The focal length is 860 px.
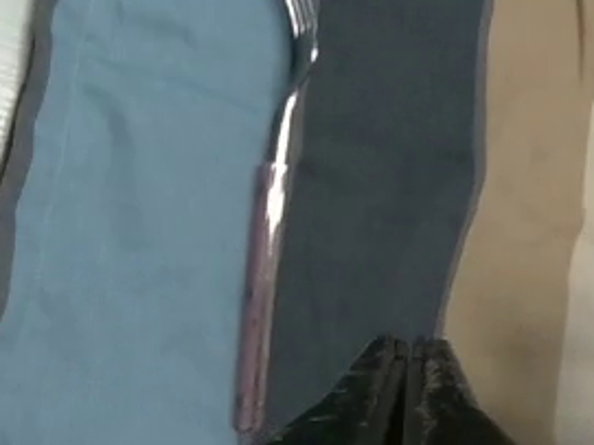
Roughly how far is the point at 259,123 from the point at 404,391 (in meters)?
0.285

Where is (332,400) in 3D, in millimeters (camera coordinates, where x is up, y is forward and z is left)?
(-23, 110, -5)

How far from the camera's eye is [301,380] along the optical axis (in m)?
0.391

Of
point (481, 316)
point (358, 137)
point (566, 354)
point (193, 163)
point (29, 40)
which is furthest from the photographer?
point (566, 354)

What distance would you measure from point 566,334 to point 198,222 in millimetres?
249

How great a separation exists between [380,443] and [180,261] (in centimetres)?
27.3

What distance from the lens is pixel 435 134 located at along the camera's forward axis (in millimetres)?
445

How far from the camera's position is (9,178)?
0.328 m

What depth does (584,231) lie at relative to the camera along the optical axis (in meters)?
0.511

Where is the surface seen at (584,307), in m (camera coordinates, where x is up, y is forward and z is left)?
(-0.053, 0.510, -0.177)

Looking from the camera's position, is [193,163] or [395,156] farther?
[395,156]

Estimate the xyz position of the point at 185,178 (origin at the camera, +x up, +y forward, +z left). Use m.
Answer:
(0.018, 0.365, 0.044)

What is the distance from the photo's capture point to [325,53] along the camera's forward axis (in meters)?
0.410

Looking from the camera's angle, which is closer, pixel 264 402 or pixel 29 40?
pixel 29 40

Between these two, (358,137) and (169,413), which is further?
(358,137)

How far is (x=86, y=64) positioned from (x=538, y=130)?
0.262 m

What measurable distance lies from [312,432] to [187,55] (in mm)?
290

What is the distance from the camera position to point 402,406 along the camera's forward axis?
0.106 meters

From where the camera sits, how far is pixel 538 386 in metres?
0.477

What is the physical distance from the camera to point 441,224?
443 millimetres

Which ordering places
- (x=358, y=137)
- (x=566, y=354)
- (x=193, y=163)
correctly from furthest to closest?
(x=566, y=354) > (x=358, y=137) > (x=193, y=163)

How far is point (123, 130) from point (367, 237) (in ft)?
0.418

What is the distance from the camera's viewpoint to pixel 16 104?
333 millimetres
